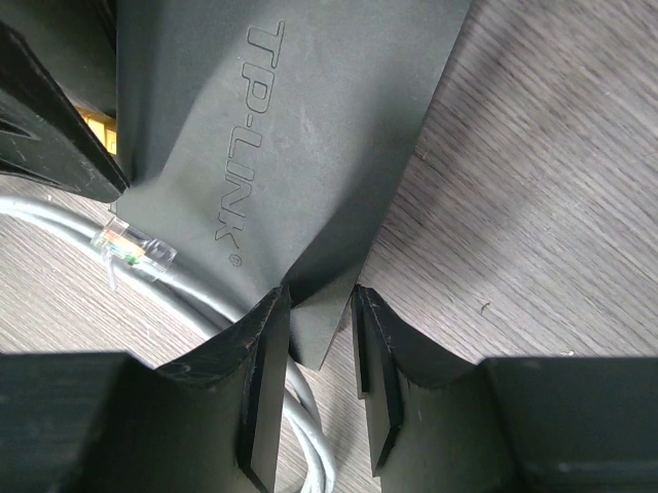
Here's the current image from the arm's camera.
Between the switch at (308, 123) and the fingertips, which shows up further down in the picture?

The fingertips

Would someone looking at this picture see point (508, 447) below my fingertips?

Yes

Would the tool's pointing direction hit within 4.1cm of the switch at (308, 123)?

No

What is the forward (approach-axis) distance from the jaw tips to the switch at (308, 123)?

Approximately 0.9in

